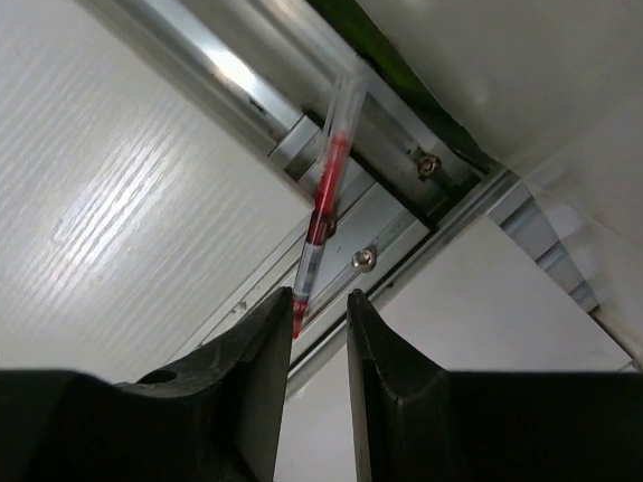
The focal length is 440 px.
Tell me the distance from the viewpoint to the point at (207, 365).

3.2 in

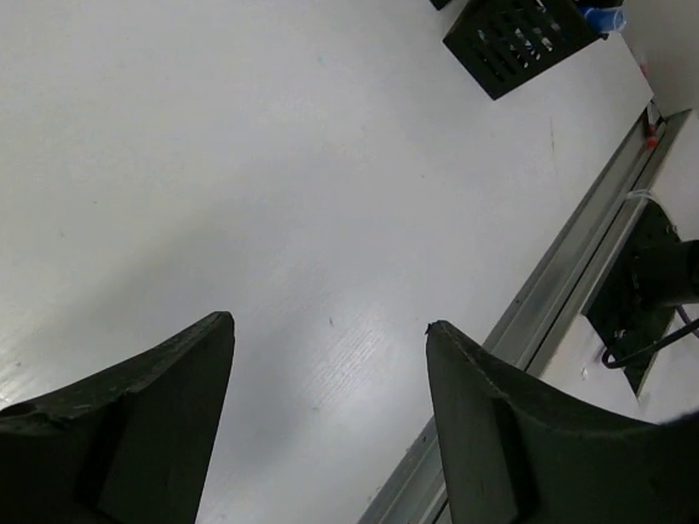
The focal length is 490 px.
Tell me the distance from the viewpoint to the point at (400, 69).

15.8 in

